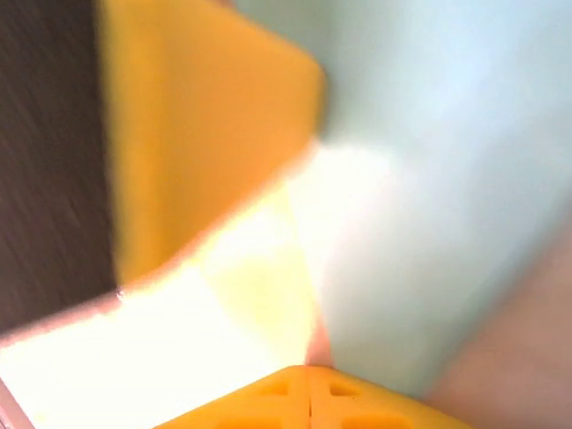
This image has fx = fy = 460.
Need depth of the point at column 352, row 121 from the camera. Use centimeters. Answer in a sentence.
The point at column 352, row 121 is at a depth of 7.3 cm.
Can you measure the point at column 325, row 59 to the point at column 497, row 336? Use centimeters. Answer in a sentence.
Measured in 3D, the distance from the point at column 325, row 59 to the point at column 497, row 336 is 5.1 cm.
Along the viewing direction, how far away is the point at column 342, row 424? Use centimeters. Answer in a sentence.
Along the camera's viewing axis, the point at column 342, row 424 is 6.8 cm out.
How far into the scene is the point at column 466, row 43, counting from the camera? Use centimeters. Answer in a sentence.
The point at column 466, row 43 lies at roughly 5.9 cm from the camera.
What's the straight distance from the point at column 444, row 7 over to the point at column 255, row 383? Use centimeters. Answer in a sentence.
The distance separating the point at column 444, row 7 and the point at column 255, row 383 is roughly 6.8 cm.
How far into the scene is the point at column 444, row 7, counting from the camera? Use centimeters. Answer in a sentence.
The picture puts the point at column 444, row 7 at a depth of 6.0 cm.
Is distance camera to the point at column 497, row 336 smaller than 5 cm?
no
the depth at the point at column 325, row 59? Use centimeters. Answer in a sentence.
The point at column 325, row 59 sits 7.4 cm from the camera.
